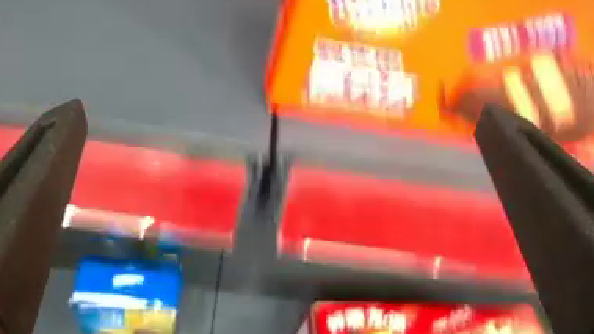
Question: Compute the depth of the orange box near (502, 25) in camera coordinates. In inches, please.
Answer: ~8.2 in

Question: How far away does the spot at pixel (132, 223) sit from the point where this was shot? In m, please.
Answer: ~0.247 m

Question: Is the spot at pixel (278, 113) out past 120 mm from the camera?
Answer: yes

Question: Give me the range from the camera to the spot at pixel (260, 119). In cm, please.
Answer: ~24.7 cm

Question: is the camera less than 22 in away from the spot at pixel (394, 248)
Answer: yes

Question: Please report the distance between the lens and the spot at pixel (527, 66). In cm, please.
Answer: ~22.4 cm

